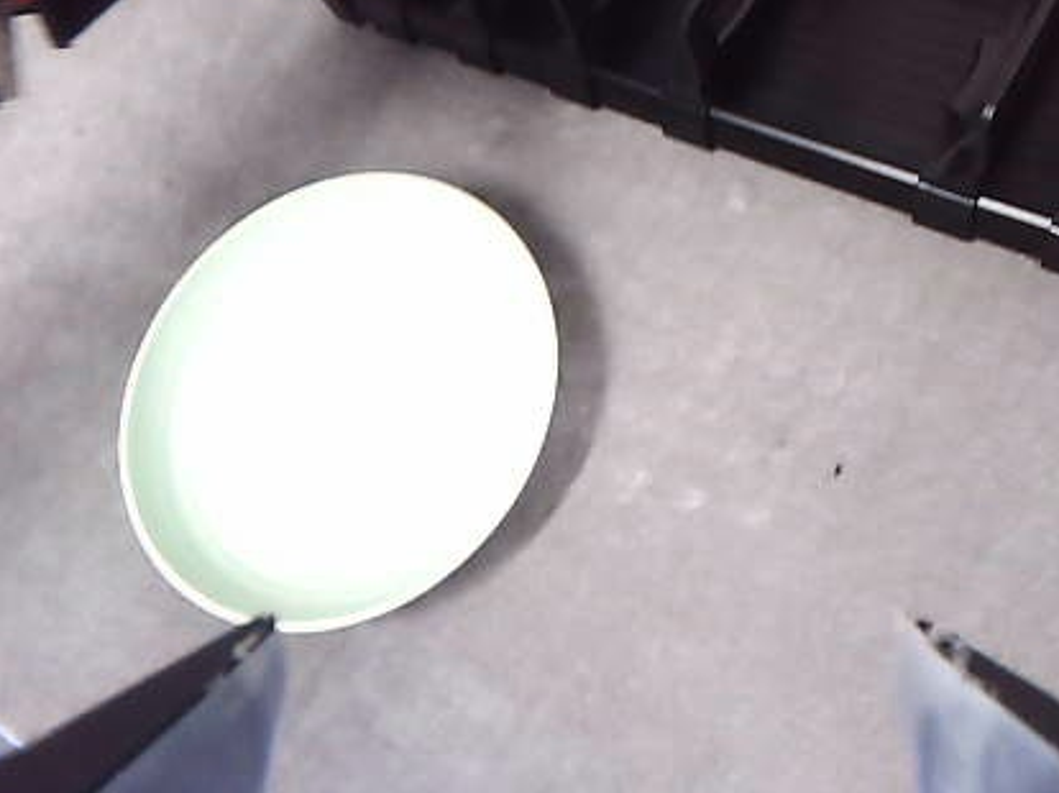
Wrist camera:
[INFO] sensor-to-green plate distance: 50 centimeters.
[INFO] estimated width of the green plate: 20 centimeters.
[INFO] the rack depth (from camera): 47 centimeters.
